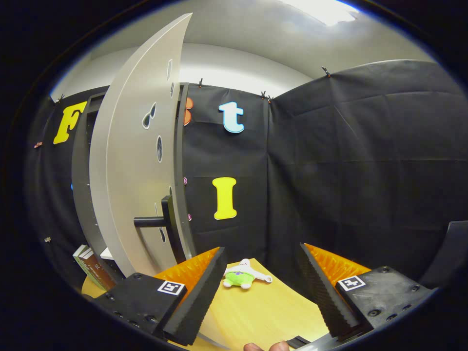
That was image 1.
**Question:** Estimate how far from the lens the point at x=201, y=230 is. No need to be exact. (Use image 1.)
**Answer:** 35 inches

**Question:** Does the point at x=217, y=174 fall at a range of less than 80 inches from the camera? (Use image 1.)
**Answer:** Yes

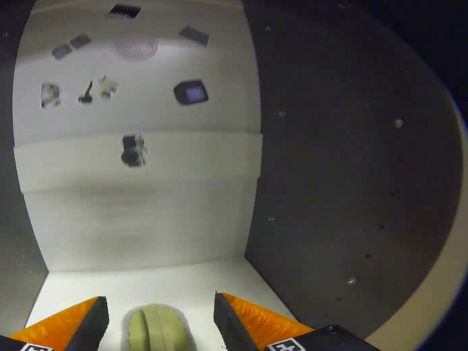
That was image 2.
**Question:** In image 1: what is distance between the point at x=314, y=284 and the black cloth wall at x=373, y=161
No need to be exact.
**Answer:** 25 inches

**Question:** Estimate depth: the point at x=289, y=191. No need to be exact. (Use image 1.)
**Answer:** 35 inches

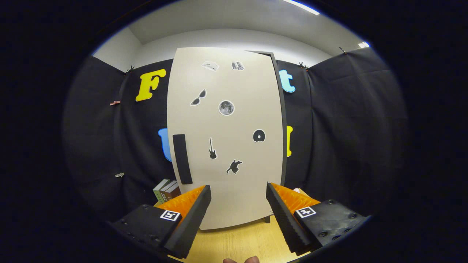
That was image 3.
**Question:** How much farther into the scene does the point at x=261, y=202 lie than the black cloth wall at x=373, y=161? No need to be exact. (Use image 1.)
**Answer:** 22 inches

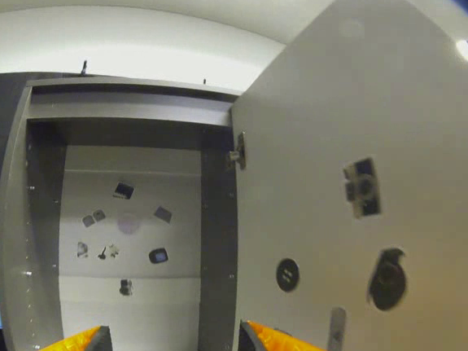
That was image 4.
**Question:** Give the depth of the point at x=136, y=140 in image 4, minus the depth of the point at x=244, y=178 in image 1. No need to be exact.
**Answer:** -15 inches

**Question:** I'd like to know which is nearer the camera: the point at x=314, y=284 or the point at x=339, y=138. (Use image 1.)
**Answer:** The point at x=314, y=284

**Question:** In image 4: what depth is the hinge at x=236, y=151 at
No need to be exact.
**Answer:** 17 inches

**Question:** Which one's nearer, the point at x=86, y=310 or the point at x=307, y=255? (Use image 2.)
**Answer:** The point at x=86, y=310

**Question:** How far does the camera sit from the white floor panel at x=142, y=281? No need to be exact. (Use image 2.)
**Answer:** 10 inches

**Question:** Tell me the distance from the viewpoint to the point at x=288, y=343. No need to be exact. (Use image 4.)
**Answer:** 4 inches

